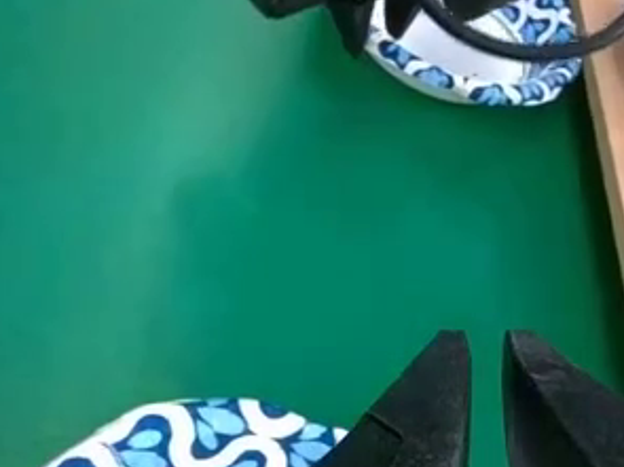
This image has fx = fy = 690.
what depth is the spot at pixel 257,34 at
445 mm.

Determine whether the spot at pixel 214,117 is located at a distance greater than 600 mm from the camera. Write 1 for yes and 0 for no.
0

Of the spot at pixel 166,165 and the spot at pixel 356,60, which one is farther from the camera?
The spot at pixel 356,60.

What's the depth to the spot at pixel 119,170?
360 mm.

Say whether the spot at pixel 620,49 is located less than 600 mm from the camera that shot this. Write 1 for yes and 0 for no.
1

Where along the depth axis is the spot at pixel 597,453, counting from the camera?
63 mm.

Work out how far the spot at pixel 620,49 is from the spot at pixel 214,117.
278 mm.

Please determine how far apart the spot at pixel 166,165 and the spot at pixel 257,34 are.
124 mm.

